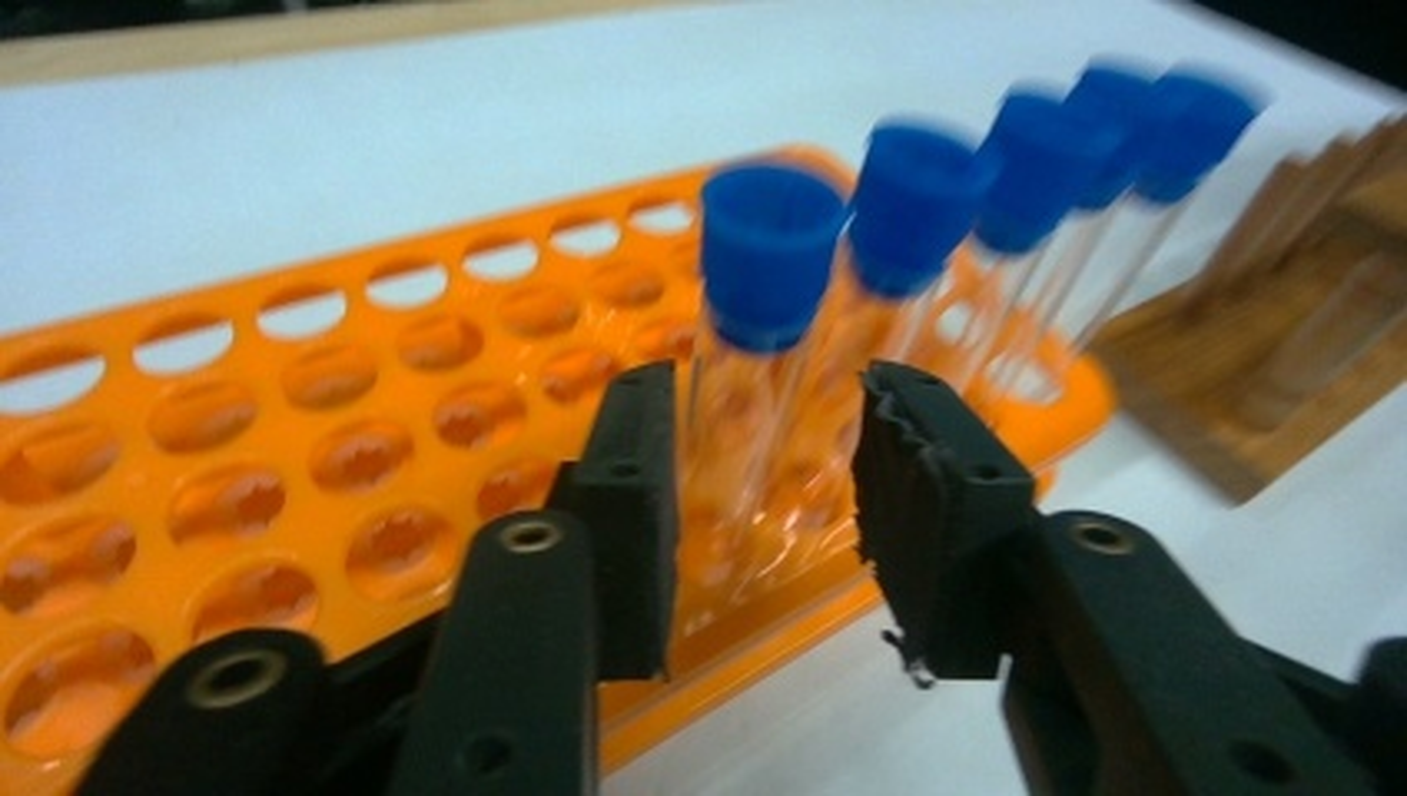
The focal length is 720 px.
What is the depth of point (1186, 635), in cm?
5.6
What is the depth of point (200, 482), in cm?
12.7
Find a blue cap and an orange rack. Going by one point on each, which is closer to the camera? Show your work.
Blue cap: pixel (774, 207), depth ≈ 7.3 cm
Orange rack: pixel (277, 429), depth ≈ 13.6 cm
Comparison: 7.3 < 13.6
Closer to the camera: blue cap
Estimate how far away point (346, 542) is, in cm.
12.2
